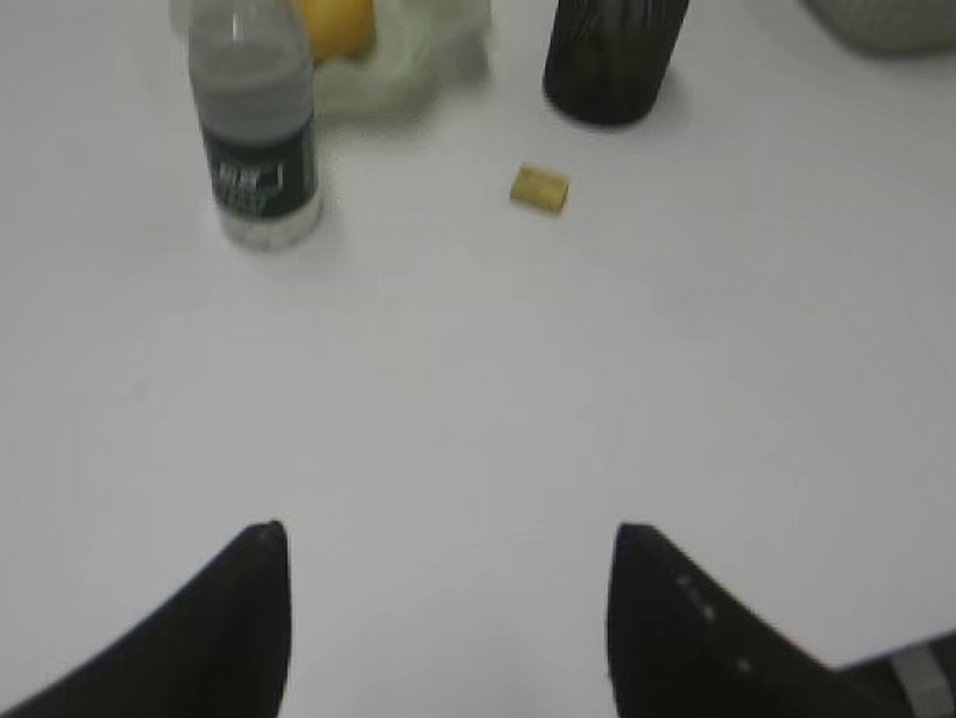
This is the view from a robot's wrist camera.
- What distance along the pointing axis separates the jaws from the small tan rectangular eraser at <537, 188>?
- 39.1 cm
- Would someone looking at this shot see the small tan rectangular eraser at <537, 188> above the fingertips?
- yes
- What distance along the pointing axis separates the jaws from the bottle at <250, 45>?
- 29.9 cm
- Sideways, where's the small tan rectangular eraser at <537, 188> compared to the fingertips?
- 5.9 cm to the right
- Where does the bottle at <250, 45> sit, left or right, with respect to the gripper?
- left
